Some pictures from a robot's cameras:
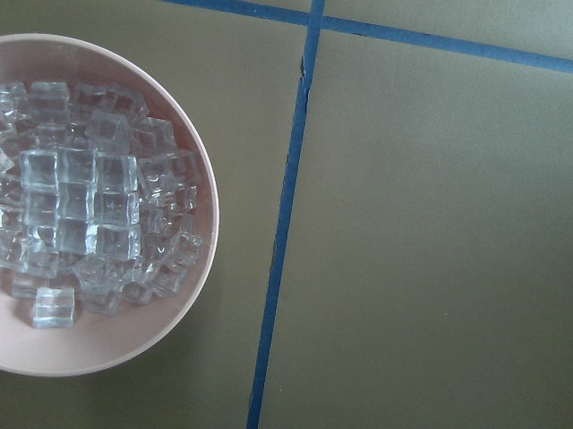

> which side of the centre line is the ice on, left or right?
Left.
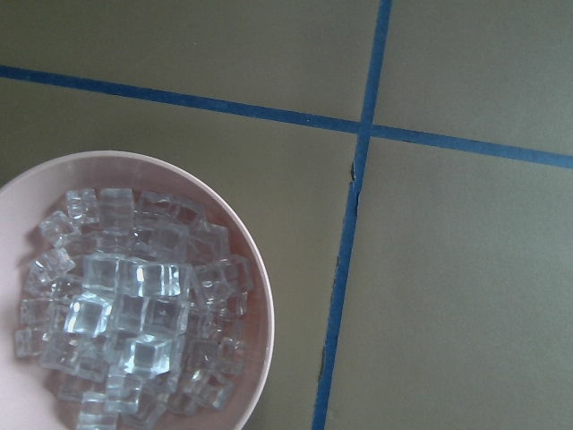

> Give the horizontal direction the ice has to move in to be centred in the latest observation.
Right.
